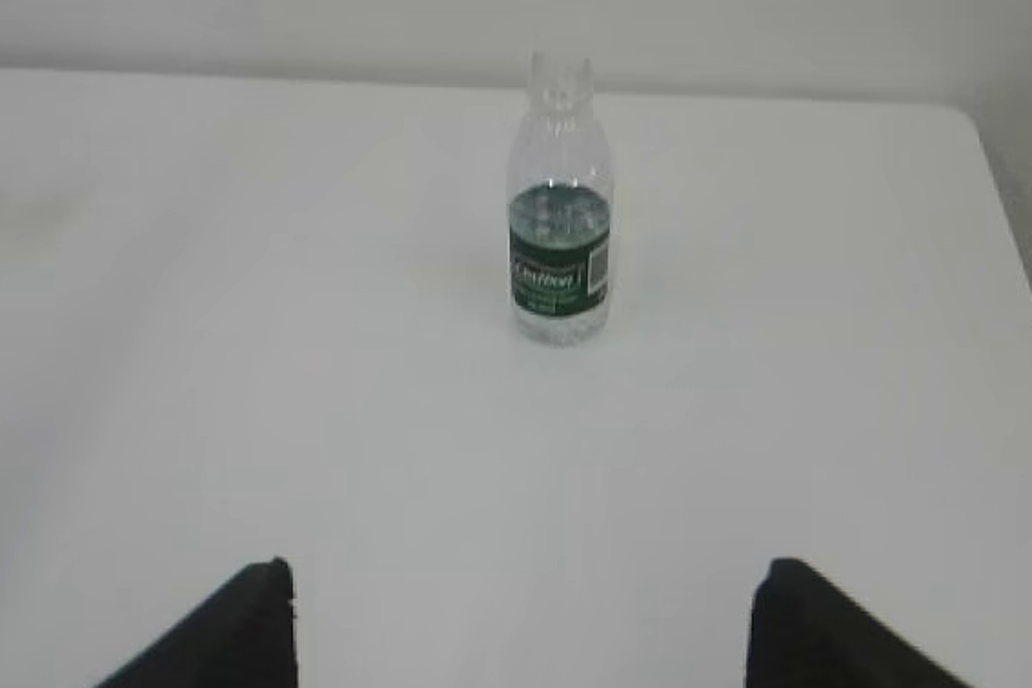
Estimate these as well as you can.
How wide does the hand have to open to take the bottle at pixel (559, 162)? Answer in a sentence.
For the bottle at pixel (559, 162), the width is 5.4 centimetres.
